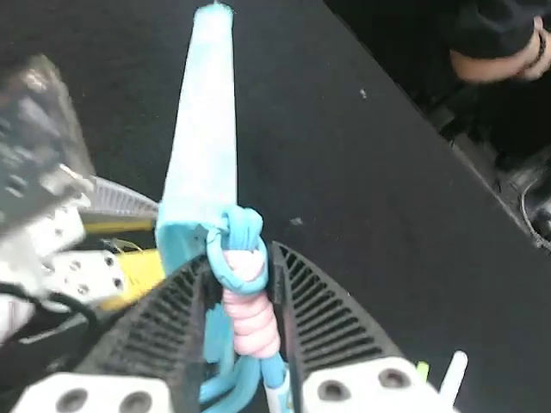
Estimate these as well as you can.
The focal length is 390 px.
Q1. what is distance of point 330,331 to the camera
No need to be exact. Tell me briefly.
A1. Along the camera's viewing axis, point 330,331 is 4 in out.

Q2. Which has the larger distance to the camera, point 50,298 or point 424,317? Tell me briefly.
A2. Of the pair point 50,298 and point 424,317, the one farther out is point 424,317.

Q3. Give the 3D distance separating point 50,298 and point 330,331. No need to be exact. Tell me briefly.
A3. The straight-line distance between point 50,298 and point 330,331 is 5 in.

